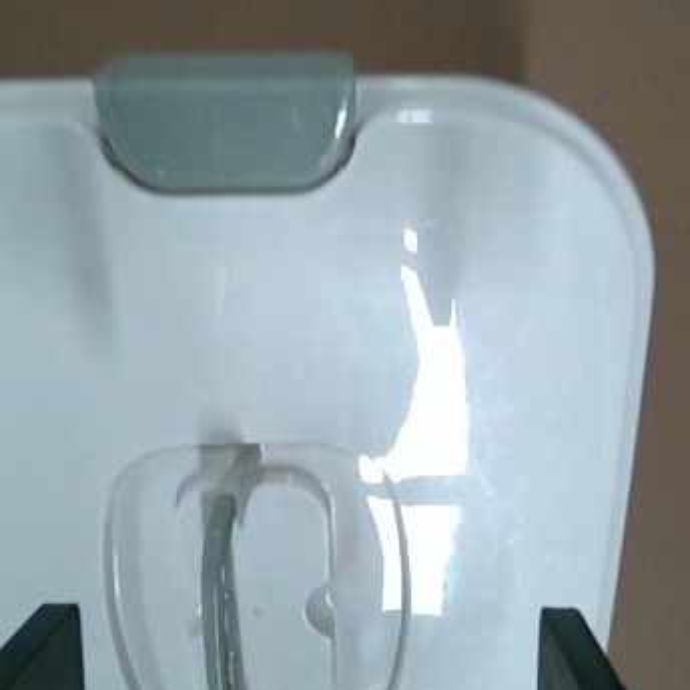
Q1. Side offset from my fingertips to the handle at 221,640 (inches)? Answer in a sentence.
A1. It comes to 1.2 in left.

Q2. Tell me how much farther the gripper must advance to line up with the handle at 221,640. Use inches. Tell me briefly.
A2. 2.5 in in the pointing direction.

